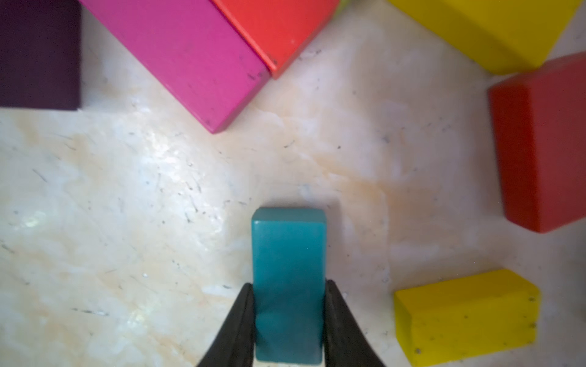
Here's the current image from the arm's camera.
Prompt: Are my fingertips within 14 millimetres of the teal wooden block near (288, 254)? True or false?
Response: False

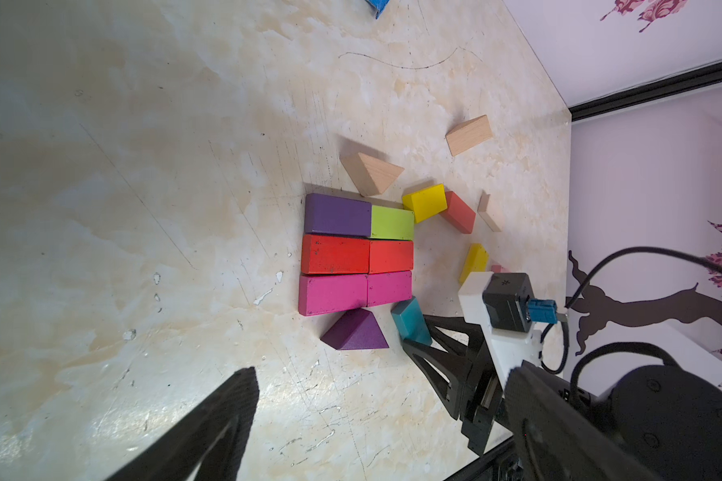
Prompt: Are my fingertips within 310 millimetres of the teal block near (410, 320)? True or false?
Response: True

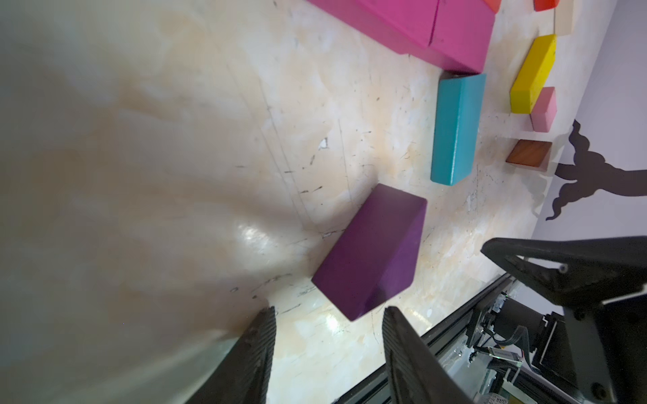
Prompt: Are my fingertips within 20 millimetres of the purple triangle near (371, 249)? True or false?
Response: False

